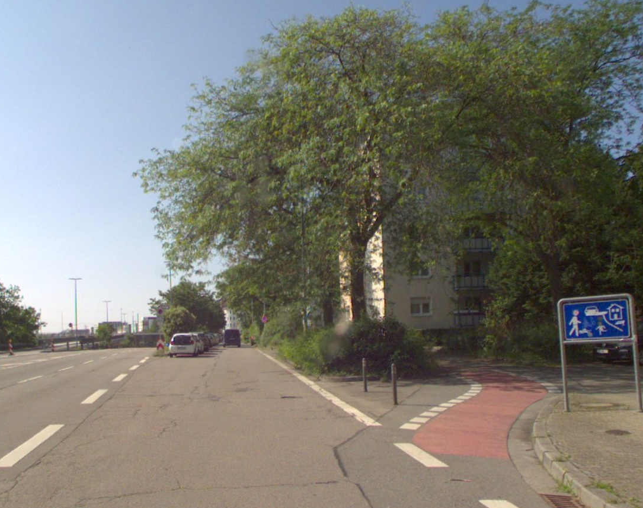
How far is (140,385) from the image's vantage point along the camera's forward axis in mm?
15394

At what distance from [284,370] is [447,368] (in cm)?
561

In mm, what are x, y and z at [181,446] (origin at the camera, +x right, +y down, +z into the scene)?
(-1844, 2461, 7040)

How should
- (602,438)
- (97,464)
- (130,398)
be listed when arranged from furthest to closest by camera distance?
(130,398) > (602,438) > (97,464)

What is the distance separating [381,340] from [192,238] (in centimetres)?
873

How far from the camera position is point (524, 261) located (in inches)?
1462

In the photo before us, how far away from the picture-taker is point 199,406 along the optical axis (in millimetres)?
10957

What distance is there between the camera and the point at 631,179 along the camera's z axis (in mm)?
37348

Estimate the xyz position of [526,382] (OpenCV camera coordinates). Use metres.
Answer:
(5.14, 3.37, 15.79)

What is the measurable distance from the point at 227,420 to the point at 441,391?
6393mm

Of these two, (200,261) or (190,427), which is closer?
(190,427)

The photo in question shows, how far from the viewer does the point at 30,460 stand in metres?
6.03

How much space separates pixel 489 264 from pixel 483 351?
70.6 ft

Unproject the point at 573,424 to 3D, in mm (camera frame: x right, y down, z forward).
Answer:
(3551, 2478, 8868)

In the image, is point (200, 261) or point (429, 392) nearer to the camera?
point (429, 392)

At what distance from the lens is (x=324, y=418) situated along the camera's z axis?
378 inches

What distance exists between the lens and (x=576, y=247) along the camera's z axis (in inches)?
1427

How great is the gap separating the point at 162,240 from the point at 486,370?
12341 mm

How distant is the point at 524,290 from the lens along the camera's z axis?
37175 millimetres

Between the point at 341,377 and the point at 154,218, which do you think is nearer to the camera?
the point at 341,377

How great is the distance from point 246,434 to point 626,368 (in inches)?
637

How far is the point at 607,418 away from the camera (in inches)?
366

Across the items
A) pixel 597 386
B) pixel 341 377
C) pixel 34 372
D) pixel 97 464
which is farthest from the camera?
pixel 34 372
